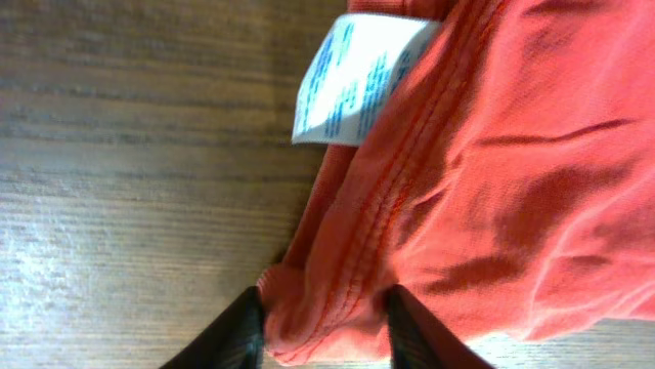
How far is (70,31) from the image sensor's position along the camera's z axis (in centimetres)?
7.7

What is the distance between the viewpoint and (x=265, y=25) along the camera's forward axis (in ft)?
0.272

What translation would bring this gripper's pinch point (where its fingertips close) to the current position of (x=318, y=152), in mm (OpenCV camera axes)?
(-2, -43, 3)

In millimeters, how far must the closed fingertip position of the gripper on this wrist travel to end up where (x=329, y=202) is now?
29

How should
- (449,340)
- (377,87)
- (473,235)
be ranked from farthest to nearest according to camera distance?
(473,235) → (377,87) → (449,340)

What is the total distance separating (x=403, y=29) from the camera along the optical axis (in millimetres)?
80

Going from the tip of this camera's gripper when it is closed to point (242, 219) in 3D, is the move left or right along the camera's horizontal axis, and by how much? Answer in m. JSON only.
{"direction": "left", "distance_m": 0.025}

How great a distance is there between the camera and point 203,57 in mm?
84

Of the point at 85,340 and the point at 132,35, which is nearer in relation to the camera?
the point at 132,35

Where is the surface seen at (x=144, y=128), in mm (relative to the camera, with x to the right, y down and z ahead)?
(-49, -15, 88)

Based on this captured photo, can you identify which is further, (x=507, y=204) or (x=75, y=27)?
(x=507, y=204)

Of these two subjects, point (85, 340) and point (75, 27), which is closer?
point (75, 27)

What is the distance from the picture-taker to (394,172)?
8.3 centimetres

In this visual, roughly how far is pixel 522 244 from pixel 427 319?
0.054 metres

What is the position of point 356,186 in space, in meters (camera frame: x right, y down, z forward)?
(0.007, 0.000, 0.087)

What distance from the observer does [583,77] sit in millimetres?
89

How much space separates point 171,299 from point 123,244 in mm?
24

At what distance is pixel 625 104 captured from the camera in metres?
0.097

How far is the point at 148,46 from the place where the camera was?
0.265 ft

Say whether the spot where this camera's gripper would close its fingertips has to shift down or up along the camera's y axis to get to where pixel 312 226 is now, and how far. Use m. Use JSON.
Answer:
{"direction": "up", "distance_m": 0.021}

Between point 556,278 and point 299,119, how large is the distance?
10.1 centimetres

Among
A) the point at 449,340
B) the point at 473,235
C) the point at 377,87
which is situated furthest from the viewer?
the point at 473,235

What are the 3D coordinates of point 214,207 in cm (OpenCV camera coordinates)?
(-3.4, 0.7, 9.9)

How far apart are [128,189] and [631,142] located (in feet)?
0.496

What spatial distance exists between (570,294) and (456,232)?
49mm

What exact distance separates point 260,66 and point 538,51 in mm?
72

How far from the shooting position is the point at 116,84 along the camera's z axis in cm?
8.3
